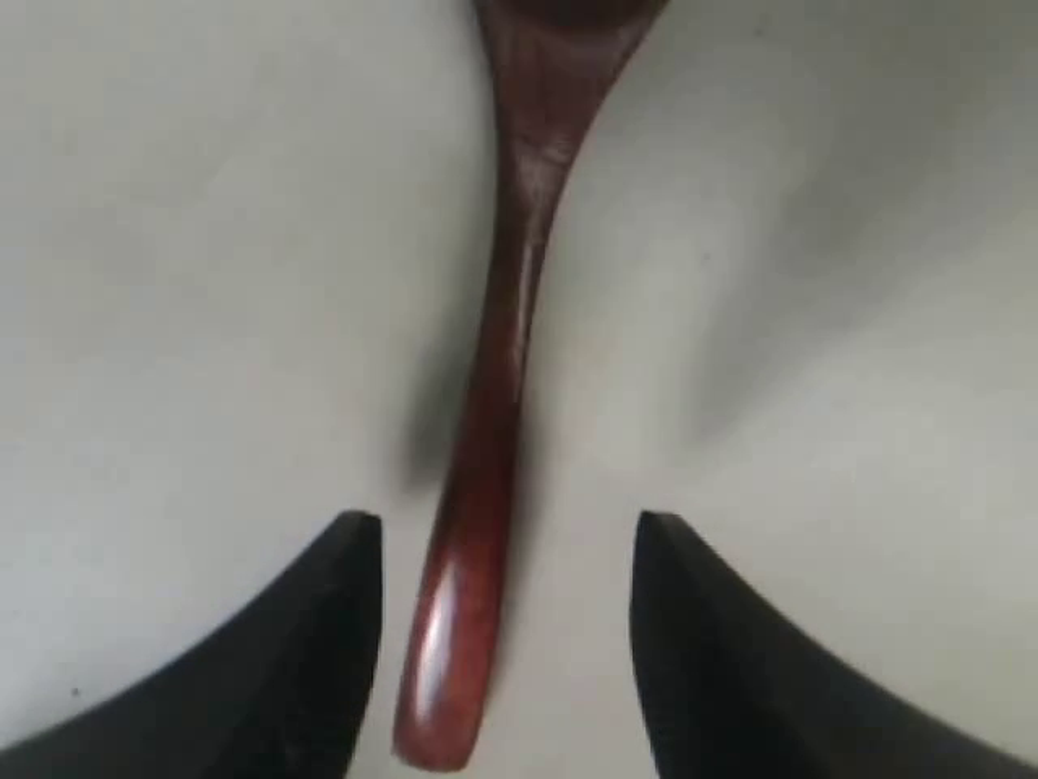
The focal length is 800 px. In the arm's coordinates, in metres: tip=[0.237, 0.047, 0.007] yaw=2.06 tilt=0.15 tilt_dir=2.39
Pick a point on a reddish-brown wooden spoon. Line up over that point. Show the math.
Reddish-brown wooden spoon: pixel (557, 52)
Going straight down, the gripper lands at: (501, 524)
Offset right in the picture ≈ 0.007 m
Offset up in the picture ≈ 0.073 m
Picture right, in the arm's axes = (cos(yaw), sin(yaw)) = (cos(2.06), sin(2.06)) = (-0.470, 0.883)
Picture up, in the arm's axes = (-sin(yaw), cos(yaw)) = (-0.883, -0.470)
Move = offset right * picture right + offset up * picture up = 0.007 * (-0.470, 0.883) + 0.073 * (-0.883, -0.470) = (-0.068, -0.028) m
Goal = tip + move = (0.237, 0.047) + (-0.068, -0.028) = (0.169, 0.019) m
Distance to move = sqrt((-0.068)^2 + (-0.028)^2) = 0.074 m
Already lined up (within 0.02 m)? 0.074 >= 0.02, so no
